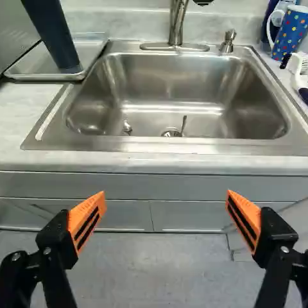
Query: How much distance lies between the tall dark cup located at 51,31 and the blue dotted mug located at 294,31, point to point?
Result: about 70.2 centimeters
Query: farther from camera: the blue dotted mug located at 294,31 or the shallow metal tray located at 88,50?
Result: the shallow metal tray
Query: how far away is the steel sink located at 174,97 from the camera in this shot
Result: about 67.3 centimeters
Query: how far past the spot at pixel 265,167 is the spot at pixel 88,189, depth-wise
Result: about 9.9 centimeters
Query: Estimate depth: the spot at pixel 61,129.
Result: about 34.6 centimeters
